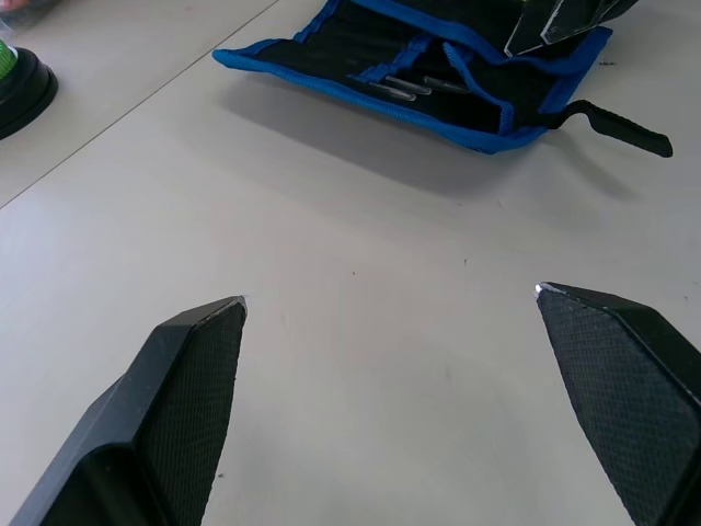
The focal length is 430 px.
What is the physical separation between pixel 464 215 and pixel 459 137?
0.034 m

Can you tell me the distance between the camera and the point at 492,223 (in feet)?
0.627

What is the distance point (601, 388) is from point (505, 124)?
0.147 meters

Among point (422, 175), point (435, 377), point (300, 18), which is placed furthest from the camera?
point (300, 18)

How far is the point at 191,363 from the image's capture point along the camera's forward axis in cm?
6.9

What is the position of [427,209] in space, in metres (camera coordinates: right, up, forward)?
(0.035, 0.024, 0.200)

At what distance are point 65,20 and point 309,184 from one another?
32.6 cm

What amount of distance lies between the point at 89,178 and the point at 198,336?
225 millimetres

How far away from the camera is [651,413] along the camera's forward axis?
0.064m

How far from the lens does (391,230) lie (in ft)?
0.643

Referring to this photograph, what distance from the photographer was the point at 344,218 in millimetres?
203

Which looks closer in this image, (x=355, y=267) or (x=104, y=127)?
(x=355, y=267)

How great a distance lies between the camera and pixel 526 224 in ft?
0.618

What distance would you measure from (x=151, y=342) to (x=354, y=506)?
0.091 m

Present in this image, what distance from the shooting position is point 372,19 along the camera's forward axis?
274 mm

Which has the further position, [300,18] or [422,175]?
[300,18]

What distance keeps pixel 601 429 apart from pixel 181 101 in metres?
0.289

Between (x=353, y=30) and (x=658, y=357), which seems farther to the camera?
(x=353, y=30)

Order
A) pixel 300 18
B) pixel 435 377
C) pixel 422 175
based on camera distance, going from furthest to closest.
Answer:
pixel 300 18 → pixel 422 175 → pixel 435 377

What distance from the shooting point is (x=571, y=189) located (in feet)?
0.644

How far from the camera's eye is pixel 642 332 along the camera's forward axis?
0.068 meters

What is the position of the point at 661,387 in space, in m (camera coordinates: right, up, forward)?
(0.045, -0.018, 0.062)

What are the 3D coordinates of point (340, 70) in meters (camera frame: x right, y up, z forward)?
(-0.006, 0.102, 0.229)
